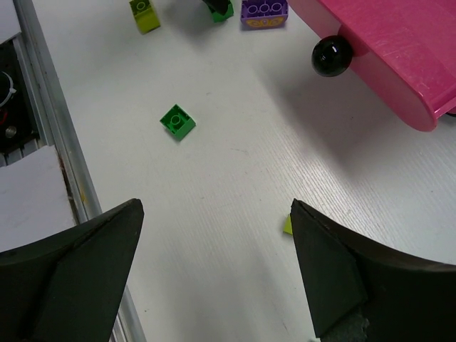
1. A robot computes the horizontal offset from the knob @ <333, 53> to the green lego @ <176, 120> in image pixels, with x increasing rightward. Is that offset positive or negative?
Negative.
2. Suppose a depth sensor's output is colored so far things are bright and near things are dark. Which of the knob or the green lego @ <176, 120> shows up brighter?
The green lego.
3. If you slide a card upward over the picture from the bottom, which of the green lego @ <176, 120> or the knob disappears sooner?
The green lego.
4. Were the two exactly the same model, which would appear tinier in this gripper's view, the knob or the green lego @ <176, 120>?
The green lego.
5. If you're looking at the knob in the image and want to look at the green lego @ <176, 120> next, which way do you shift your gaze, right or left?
Left.
